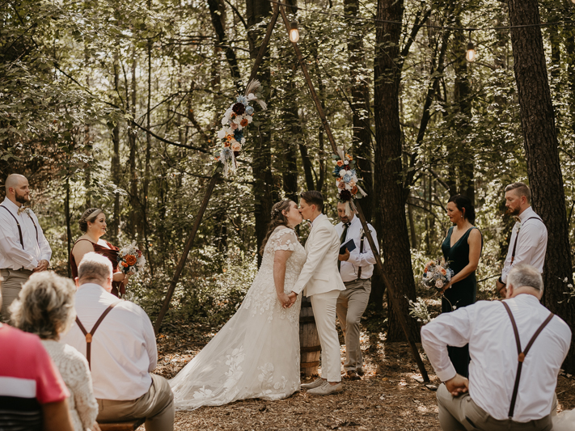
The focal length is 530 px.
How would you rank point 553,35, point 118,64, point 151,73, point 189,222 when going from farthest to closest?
1. point 151,73
2. point 118,64
3. point 189,222
4. point 553,35

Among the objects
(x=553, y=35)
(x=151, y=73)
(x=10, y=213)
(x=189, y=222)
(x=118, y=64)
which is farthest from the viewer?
(x=151, y=73)

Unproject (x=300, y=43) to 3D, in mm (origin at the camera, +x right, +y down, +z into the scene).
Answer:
(234, -3107, 9624)

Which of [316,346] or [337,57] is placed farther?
[337,57]

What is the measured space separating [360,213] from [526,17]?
317 cm

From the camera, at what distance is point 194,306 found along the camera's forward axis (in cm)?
1136

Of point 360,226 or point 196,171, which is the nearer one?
point 360,226

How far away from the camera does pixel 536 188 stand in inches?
256

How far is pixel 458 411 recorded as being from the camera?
3.38 meters

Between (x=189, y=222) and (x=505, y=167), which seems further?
(x=189, y=222)

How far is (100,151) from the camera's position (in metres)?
11.2

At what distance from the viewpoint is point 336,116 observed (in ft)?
45.3

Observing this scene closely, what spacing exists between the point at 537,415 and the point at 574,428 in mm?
601

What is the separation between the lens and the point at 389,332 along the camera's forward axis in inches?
351

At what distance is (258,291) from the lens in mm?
6135

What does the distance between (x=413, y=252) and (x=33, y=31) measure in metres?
11.1

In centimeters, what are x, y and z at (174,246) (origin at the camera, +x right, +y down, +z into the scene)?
(-297, 81, 1402)

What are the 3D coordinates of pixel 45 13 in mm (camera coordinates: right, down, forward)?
(-3671, -3070, 8127)

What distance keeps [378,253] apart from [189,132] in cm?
1459

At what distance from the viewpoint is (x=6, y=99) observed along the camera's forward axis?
746 cm

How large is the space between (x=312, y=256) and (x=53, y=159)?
349 inches

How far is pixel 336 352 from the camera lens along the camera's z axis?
5.95 m

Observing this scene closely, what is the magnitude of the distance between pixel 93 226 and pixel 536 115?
5.39 meters
